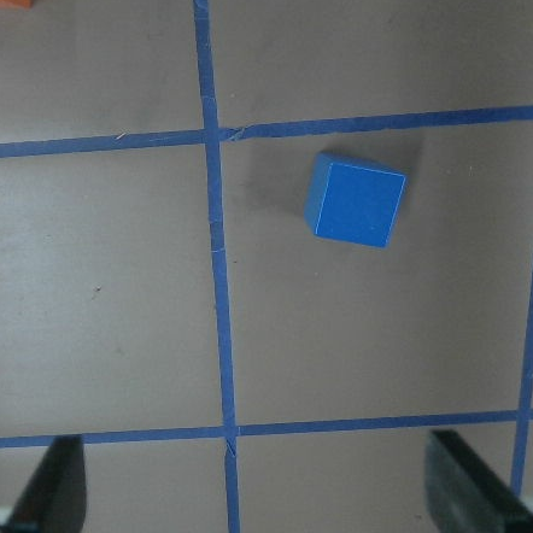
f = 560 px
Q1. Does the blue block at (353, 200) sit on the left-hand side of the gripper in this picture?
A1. nope

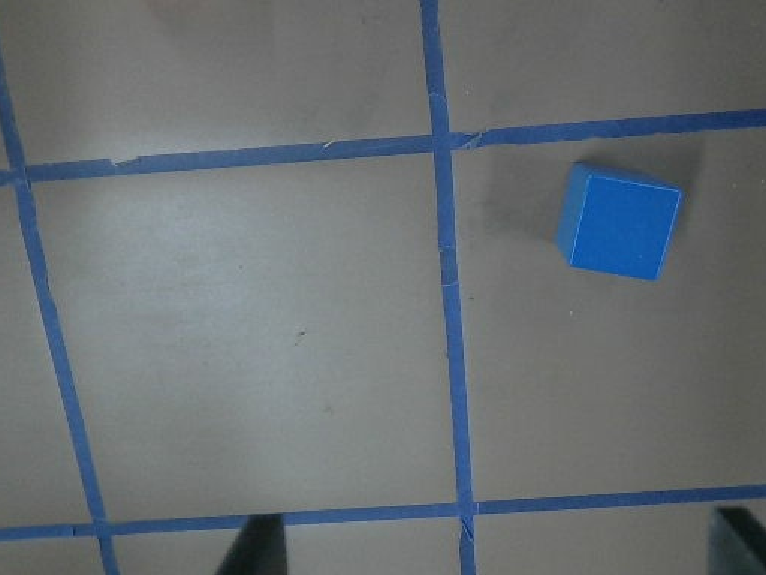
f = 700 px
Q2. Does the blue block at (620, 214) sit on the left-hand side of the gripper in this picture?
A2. nope

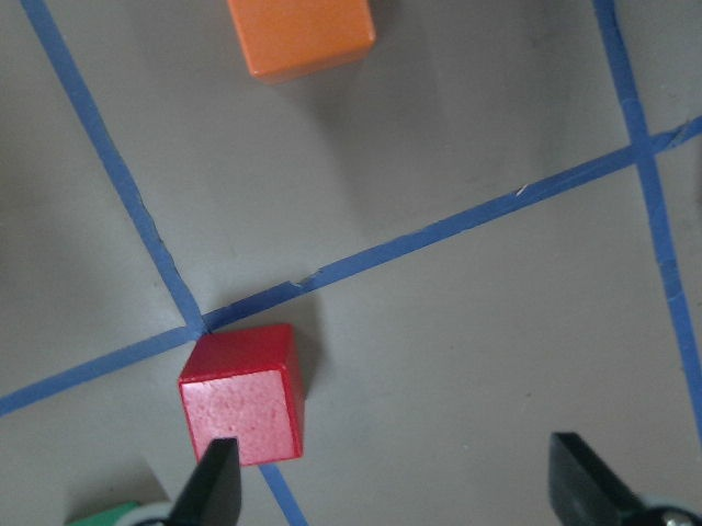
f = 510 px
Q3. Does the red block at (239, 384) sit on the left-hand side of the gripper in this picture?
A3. yep

